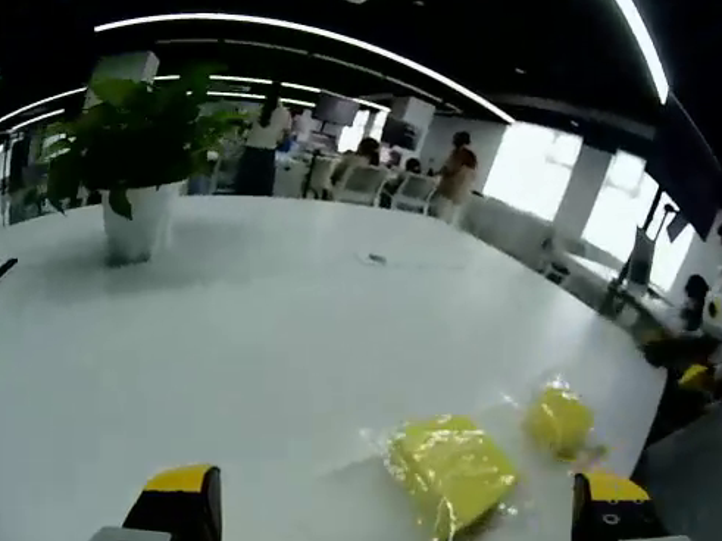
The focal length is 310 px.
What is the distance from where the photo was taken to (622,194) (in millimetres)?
3317

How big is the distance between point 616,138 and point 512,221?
2306mm

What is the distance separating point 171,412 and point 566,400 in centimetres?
38.9

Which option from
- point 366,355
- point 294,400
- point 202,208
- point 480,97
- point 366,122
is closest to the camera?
point 294,400

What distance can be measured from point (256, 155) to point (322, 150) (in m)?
0.91

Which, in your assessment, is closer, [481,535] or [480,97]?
[481,535]

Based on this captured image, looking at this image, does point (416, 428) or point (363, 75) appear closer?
point (416, 428)

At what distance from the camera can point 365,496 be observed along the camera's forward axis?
0.18m

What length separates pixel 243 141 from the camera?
2573mm

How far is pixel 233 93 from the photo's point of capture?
5.74 metres

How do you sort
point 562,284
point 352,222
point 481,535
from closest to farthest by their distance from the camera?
point 481,535
point 352,222
point 562,284

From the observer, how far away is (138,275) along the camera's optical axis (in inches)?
15.31

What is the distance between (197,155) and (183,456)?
0.45 m

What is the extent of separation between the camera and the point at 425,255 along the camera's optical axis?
0.77 m

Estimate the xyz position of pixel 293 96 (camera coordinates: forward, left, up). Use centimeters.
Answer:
(607.9, 158.3, 394.4)

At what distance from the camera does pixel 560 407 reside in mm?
249

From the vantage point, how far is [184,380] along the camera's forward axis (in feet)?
0.79

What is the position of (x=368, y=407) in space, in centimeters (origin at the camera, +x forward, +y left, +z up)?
(26.4, -0.5, -12.4)

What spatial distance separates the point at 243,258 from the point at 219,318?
0.20 m

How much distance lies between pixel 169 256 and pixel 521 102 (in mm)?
4995

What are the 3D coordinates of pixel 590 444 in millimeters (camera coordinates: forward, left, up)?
(250, -270, -195)

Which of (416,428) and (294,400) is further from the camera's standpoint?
(294,400)

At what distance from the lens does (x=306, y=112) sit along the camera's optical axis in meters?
6.31
